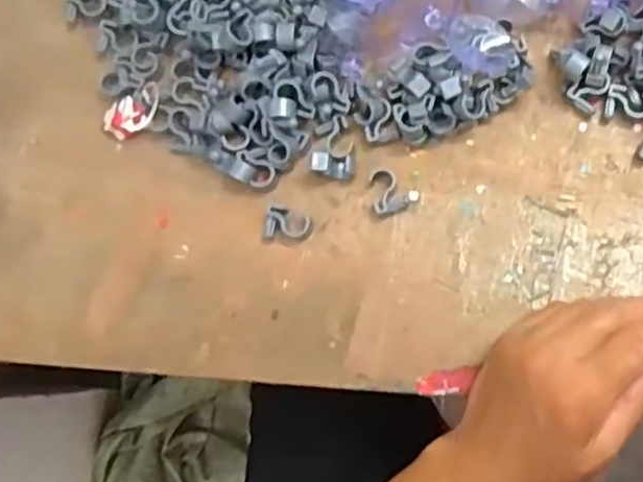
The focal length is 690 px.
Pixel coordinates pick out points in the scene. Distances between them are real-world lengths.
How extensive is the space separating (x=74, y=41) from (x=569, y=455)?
367 millimetres

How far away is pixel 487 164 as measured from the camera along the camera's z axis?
0.381 metres

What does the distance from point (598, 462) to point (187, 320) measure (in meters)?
0.230

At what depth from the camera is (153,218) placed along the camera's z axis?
418 millimetres

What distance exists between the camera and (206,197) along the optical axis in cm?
41.3

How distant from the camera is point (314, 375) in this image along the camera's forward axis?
15.01 inches

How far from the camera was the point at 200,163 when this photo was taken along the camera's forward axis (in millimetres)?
422

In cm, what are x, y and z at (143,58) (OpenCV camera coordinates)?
(-9.7, -10.6, 43.1)

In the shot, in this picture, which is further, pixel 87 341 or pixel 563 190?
pixel 87 341

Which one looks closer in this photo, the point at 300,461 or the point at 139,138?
the point at 139,138

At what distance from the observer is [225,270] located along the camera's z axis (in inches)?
15.79

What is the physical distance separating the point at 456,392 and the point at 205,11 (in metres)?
0.254

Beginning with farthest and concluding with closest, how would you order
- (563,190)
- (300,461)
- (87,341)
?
(300,461)
(87,341)
(563,190)

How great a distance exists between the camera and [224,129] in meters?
0.407

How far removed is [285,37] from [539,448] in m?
0.256

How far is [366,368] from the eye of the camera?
37.3cm

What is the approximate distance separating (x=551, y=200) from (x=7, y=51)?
1.107ft

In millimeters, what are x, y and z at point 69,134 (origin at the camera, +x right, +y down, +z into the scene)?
(-138, -62, 439)

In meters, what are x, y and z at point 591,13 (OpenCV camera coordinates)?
(0.154, -0.130, 0.366)

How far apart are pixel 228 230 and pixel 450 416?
161 mm

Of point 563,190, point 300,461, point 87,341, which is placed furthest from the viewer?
point 300,461

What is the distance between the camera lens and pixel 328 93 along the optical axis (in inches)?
15.44
